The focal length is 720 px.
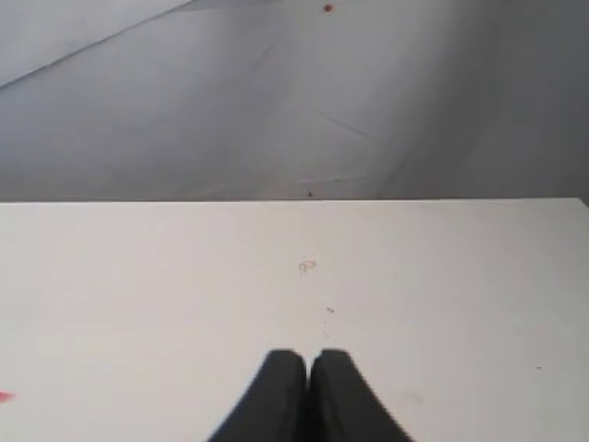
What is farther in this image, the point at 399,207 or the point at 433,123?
the point at 433,123

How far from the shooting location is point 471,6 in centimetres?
93.4

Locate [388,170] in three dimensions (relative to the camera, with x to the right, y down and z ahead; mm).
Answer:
(131, -71, 1021)

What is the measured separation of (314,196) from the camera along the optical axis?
1.03 metres

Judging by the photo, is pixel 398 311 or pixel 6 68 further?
pixel 6 68

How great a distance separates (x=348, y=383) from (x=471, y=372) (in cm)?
38.6

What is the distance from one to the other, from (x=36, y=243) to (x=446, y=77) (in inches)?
23.17

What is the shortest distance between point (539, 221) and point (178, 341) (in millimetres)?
370

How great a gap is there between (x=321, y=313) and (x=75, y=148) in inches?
22.46

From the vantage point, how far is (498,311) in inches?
21.01

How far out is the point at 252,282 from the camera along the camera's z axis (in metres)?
0.57

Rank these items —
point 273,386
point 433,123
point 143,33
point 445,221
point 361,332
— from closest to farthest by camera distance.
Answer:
point 273,386 < point 361,332 < point 445,221 < point 143,33 < point 433,123

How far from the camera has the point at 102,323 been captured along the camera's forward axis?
50.9 centimetres

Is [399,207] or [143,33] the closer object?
[399,207]

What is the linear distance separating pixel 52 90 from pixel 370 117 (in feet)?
1.37

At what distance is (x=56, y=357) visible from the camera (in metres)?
0.47

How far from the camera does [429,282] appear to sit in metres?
0.57

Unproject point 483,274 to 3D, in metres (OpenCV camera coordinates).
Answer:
(0.152, 0.043, 0.584)

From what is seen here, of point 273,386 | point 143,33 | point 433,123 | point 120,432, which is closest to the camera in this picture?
point 273,386

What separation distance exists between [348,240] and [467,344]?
0.562ft

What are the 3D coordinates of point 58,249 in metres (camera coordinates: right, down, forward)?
(-0.197, 0.024, 0.608)

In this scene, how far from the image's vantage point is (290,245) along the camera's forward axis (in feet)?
2.05

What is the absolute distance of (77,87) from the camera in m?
0.94
